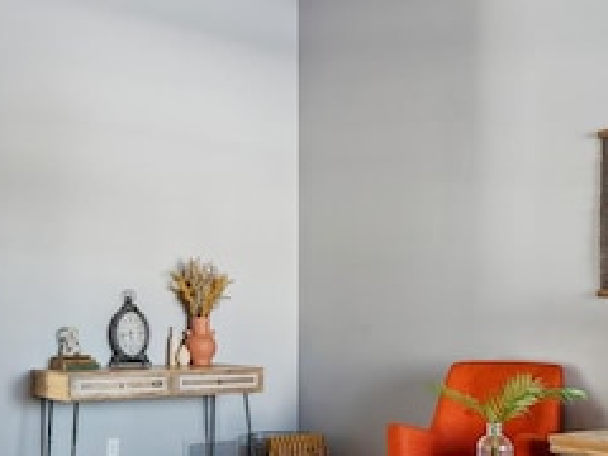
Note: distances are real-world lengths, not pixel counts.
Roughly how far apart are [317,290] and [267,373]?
62 cm

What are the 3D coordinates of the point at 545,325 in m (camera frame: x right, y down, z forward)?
(1.17, 0.48, 4.50)

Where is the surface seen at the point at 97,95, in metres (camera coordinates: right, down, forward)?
(-1.15, -0.73, 5.29)

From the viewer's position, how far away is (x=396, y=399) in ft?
17.3

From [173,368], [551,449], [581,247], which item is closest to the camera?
[551,449]

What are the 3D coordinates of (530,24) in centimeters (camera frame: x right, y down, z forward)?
(112, -99, 474)

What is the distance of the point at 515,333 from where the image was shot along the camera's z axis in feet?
15.2

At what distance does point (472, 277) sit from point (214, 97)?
1977 mm

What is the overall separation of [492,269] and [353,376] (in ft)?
4.05

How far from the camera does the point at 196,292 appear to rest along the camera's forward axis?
547 cm

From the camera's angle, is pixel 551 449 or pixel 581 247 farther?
pixel 581 247

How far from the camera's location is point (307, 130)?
20.0 ft

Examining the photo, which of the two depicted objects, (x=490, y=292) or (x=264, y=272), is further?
(x=264, y=272)

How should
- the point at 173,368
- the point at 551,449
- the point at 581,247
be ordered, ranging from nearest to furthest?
the point at 551,449 → the point at 581,247 → the point at 173,368

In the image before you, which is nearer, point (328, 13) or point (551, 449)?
point (551, 449)

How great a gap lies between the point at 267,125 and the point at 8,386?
2.31m

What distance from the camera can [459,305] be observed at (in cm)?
494

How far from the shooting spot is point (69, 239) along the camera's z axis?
5.12 m

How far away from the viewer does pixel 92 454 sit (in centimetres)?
506

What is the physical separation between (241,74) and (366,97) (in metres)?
0.81

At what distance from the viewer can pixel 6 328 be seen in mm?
4856

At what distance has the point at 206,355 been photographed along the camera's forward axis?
5379mm

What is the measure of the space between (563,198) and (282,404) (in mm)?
2339
